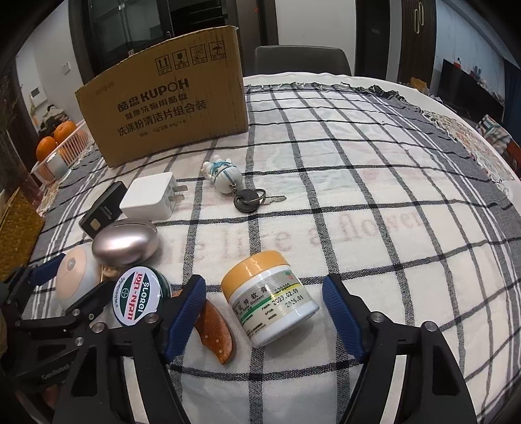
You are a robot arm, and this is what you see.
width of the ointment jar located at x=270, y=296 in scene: 3.5 cm
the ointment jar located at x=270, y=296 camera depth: 8.5 cm
